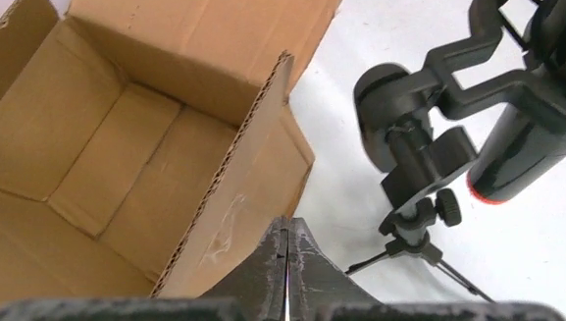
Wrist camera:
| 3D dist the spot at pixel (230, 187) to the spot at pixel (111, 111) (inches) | 14.0 |
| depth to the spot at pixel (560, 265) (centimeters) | 33.1 |
